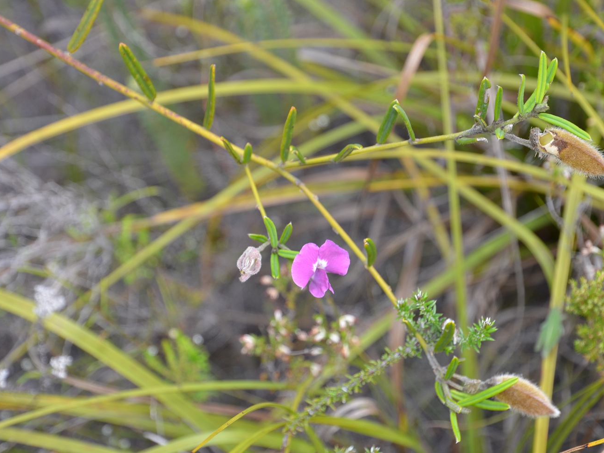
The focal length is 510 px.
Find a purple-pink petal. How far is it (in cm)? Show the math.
Position in the image: (305, 264)
Edge pixels: (297, 286), (312, 243)
Apparent size = √((312 - 297)² + (286 - 243)²) = 46 px
Actual size ≈ 1.1 cm
Depth = focal length × actual size / apparent size = 510 × 1.1 / 46 = 12.2 cm
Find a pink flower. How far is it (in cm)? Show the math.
Position in the image: (319, 266)
Edge pixels: (294, 282), (346, 249)
Apparent size = √((346 - 294)² + (282 - 249)²) = 62 px
Actual size ≈ 1.6 cm
Depth = focal length × actual size / apparent size = 510 × 1.6 / 62 = 13.2 cm
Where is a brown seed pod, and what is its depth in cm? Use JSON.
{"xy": [571, 152], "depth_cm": 11.6}
